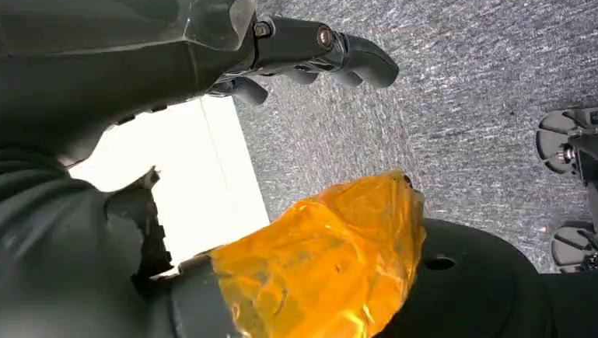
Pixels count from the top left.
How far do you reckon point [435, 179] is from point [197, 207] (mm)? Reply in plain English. The actual distance between point [435, 179] and point [197, 207] is close to 562mm.
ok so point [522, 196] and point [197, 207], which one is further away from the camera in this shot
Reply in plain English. Comparing point [522, 196] with point [197, 207], the object at greater depth is point [197, 207].
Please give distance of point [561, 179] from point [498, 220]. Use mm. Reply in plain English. The real-world distance between point [561, 179] and point [498, 220] is approximately 103mm.
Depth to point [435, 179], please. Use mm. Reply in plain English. The camera sees point [435, 179] at a depth of 535mm.
